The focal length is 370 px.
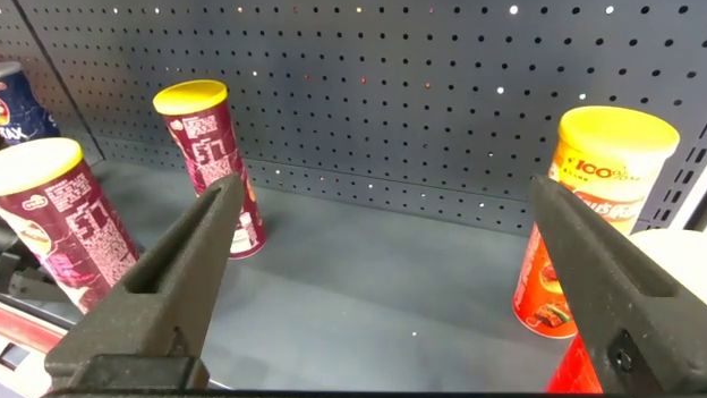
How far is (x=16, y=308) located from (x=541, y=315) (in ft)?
1.816

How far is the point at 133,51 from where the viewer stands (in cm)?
52.6

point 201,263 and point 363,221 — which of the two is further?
point 363,221

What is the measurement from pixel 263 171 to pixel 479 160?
1.026ft

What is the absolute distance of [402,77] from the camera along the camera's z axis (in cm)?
39.8

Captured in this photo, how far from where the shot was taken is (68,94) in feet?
2.084

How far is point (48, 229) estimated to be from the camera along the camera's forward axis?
0.873ft

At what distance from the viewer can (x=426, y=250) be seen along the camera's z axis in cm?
44.4

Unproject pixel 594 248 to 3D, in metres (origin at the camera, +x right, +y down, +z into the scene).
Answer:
(0.057, 0.012, 0.088)

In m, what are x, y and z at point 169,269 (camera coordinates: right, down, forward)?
(-0.042, 0.016, 0.084)

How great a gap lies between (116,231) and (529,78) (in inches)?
15.63

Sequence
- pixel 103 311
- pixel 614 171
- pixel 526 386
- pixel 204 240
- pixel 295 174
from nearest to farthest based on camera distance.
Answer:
pixel 103 311, pixel 204 240, pixel 614 171, pixel 526 386, pixel 295 174

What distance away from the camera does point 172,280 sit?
79 millimetres

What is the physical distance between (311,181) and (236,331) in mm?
235

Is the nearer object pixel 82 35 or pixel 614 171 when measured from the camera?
pixel 614 171

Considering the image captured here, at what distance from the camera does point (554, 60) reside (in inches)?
13.26

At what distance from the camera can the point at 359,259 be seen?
439 millimetres

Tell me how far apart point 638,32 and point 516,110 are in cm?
11.0

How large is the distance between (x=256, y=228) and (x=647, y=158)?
377 mm

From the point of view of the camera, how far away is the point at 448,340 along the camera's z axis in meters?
0.348

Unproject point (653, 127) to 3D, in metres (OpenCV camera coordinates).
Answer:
(0.192, -0.046, 0.237)

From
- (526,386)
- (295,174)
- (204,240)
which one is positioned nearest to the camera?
(204,240)

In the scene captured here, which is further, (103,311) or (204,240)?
(204,240)
